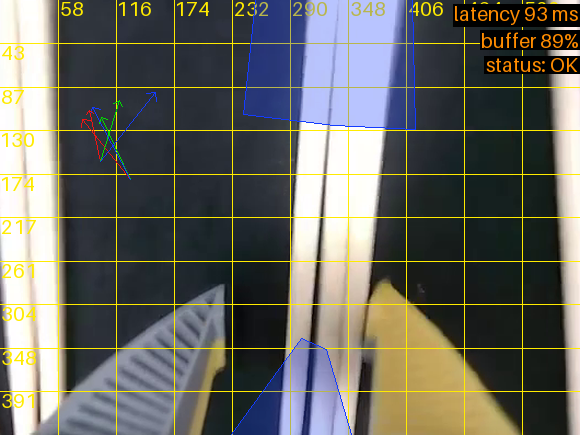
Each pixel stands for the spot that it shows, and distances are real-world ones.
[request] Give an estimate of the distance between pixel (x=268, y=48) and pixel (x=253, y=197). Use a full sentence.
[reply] The direct distance between pixel (x=268, y=48) and pixel (x=253, y=197) works out to 3.6 cm.
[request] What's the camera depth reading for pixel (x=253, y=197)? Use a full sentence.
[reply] The scene depth at pixel (x=253, y=197) is 12.7 cm.
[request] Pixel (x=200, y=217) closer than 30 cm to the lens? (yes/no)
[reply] yes
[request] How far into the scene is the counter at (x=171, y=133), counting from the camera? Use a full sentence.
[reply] The counter at (x=171, y=133) has a depth from the camera of 12.2 cm.
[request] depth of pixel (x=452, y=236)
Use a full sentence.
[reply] The distance from the camera to pixel (x=452, y=236) is 13.0 cm.
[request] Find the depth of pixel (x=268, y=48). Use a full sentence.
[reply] From the lens, pixel (x=268, y=48) is about 11.7 cm away.
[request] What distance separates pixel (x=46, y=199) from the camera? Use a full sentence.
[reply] In this image, the depth of pixel (x=46, y=199) is roughly 12.5 cm.
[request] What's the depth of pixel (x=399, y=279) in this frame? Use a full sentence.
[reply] In this image, the depth of pixel (x=399, y=279) is roughly 13.4 cm.
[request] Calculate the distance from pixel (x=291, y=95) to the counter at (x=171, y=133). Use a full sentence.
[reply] The segment joining pixel (x=291, y=95) and the counter at (x=171, y=133) has a length of 3.1 cm.
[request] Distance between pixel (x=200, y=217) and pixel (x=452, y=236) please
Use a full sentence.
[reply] The 3D distance between pixel (x=200, y=217) and pixel (x=452, y=236) comes to 6.5 cm.
